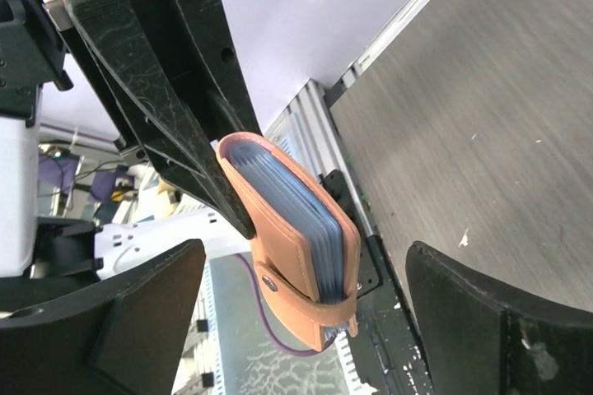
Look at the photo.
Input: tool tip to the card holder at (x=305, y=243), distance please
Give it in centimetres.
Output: 1.7 cm
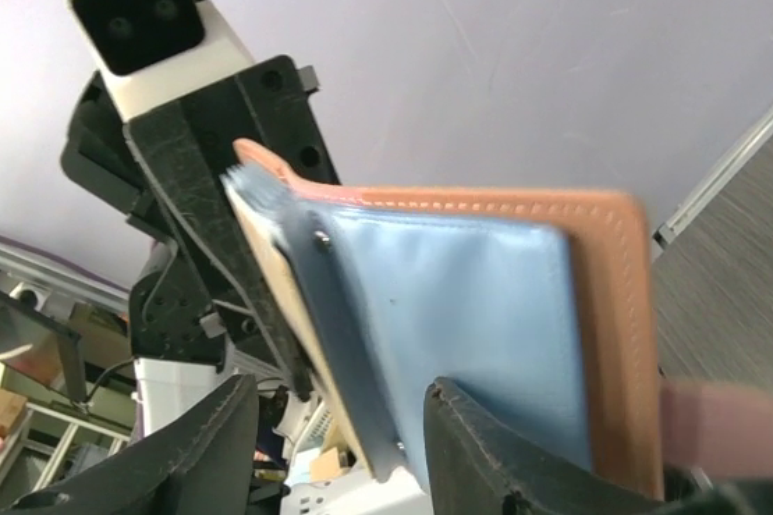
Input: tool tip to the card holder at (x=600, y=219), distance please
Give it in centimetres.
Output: 7.5 cm
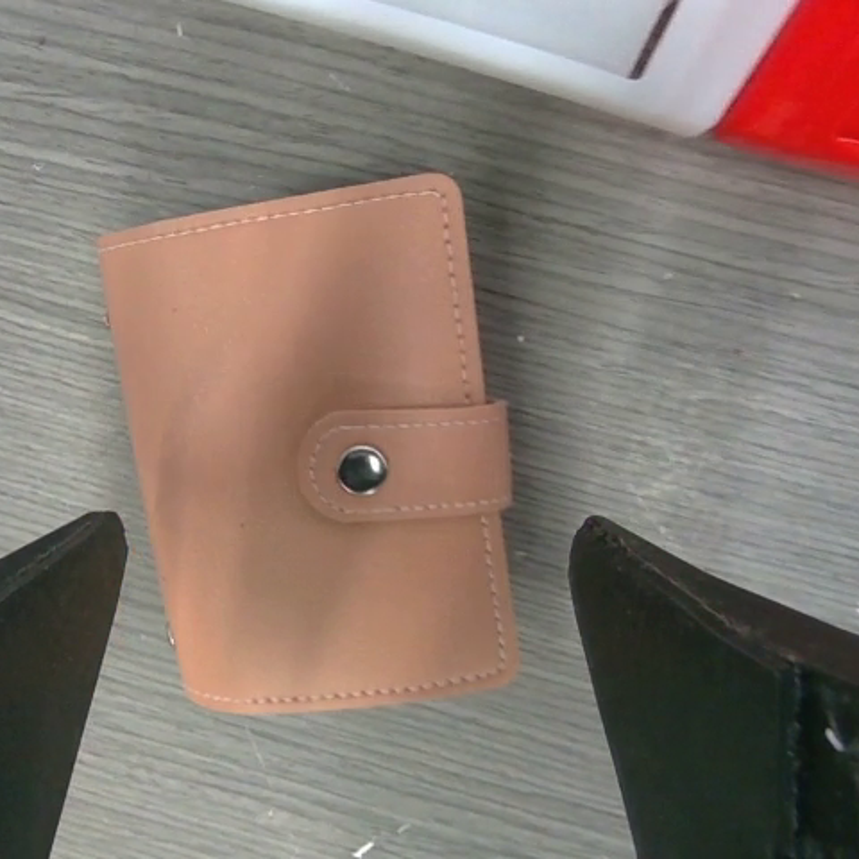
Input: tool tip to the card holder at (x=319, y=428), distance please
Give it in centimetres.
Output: 2.1 cm
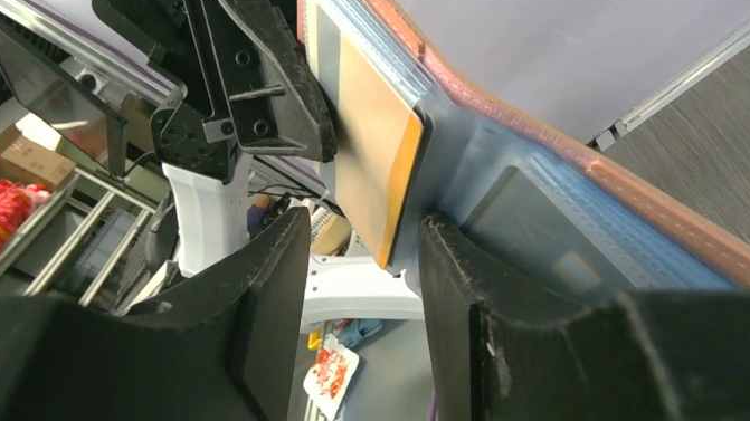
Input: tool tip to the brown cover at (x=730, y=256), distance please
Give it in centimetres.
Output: 9.4 cm
